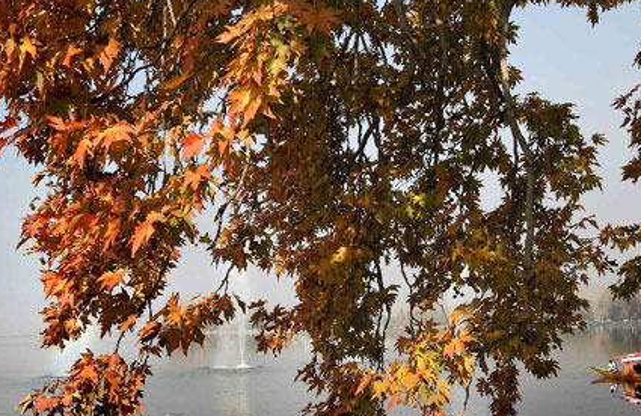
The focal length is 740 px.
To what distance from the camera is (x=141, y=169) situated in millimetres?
3846

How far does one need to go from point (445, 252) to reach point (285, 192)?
1.77 m

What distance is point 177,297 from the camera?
449cm

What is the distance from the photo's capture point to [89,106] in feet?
12.8

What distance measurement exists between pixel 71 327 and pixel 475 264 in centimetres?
302

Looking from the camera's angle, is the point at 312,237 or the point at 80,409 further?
the point at 312,237

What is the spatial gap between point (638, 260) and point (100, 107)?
6781mm

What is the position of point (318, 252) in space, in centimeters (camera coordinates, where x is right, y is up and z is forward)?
(-1, -37, 613)

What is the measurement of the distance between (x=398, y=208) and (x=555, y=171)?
161 centimetres

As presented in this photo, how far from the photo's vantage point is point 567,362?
51897mm

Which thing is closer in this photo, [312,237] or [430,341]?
[430,341]

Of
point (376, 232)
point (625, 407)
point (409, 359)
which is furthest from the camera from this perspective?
point (625, 407)

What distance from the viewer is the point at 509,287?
6069 millimetres

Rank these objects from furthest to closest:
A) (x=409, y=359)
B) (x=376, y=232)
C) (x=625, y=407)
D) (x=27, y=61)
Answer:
(x=625, y=407) > (x=376, y=232) > (x=409, y=359) > (x=27, y=61)

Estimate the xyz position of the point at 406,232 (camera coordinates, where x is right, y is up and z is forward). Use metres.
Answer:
(0.77, -0.22, 6.63)

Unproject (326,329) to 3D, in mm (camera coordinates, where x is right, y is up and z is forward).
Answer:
(51, -1022, 6169)

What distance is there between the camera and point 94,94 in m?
3.96

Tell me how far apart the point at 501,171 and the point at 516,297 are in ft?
4.51

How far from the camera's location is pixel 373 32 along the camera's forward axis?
24.3ft

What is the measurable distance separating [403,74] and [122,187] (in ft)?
11.8

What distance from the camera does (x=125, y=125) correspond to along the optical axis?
12.0 ft

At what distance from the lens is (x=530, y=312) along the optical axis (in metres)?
5.91
